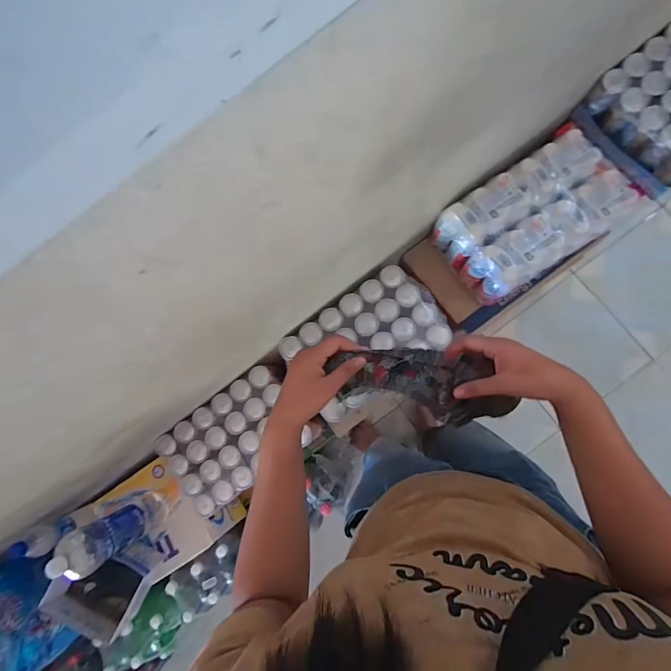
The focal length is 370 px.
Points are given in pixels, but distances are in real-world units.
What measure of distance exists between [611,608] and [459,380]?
0.258 metres

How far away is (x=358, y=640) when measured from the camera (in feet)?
0.682

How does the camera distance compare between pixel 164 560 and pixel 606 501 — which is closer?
pixel 606 501

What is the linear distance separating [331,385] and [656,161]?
826 mm

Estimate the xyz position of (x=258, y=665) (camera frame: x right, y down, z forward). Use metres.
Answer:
(-0.044, 0.188, 0.209)

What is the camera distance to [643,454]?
127.9 centimetres

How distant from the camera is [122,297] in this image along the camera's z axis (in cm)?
37.7

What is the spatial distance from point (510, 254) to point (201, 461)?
843mm

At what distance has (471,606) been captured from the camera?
0.773 ft

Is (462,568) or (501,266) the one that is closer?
(462,568)

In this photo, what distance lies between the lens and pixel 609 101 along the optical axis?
749 millimetres

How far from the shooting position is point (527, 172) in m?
0.766

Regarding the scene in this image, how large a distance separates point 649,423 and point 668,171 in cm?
93.0

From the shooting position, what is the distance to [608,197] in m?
0.738

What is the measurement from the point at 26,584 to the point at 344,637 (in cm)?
103.1

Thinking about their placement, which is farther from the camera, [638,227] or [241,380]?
[638,227]

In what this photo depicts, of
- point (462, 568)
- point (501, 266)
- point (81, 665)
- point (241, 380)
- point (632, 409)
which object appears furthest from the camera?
point (632, 409)

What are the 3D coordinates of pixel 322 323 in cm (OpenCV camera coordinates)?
(-3.0, -2.8, 86.4)

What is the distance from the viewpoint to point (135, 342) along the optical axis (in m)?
0.451

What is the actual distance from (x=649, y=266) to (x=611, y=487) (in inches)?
54.49

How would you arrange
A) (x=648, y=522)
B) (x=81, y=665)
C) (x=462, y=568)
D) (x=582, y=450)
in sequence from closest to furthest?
(x=462, y=568)
(x=648, y=522)
(x=582, y=450)
(x=81, y=665)

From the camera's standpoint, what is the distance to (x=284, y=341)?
864mm

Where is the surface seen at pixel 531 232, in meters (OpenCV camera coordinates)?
(0.403, -0.211, 0.753)
